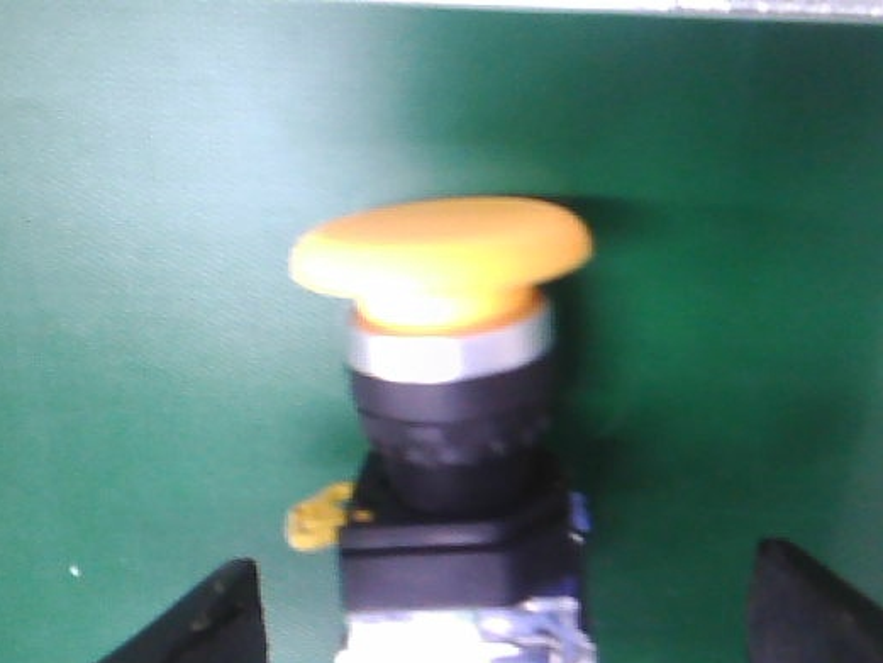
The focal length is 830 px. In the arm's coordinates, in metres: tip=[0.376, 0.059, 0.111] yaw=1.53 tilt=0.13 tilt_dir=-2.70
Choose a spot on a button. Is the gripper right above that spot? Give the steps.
Button: at (456, 460)
Where the gripper would land: (522, 601)
Offset right in the picture ≈ -0.009 m
Offset up in the picture ≈ 0.020 m
Picture right, in the arm's axes = (cos(yaw), sin(yaw)) = (cos(1.53), sin(1.53)) = (0.041, 0.999)
Picture up, in the arm's axes = (-sin(yaw), cos(yaw)) = (-0.999, 0.041)
Move = offset right × picture right + offset up × picture up = -0.009 × (0.041, 0.999) + 0.020 × (-0.999, 0.041) = (-0.020, -0.008) m
New position = tip + move = (0.376, 0.059) + (-0.020, -0.008) = (0.356, 0.051) m
Distance to move = √((-0.020)² + (-0.008)²) = 0.022 m
Lined up (within 0.02 m)? 0.022 ≥ 0.02, so no
